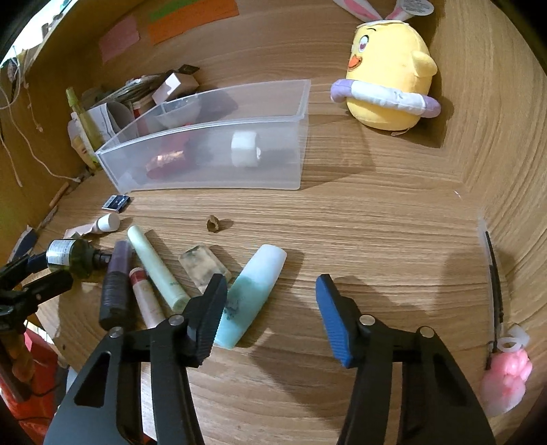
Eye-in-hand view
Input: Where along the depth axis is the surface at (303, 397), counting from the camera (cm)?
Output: 8.7 centimeters
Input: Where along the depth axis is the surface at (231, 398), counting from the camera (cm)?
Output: 9.0 centimeters
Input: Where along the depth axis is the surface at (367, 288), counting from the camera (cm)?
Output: 12.4 centimeters
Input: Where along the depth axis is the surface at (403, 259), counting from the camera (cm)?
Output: 13.2 centimeters
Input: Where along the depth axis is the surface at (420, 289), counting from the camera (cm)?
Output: 11.4 centimeters
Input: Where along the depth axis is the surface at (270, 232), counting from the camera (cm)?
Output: 16.8 centimeters
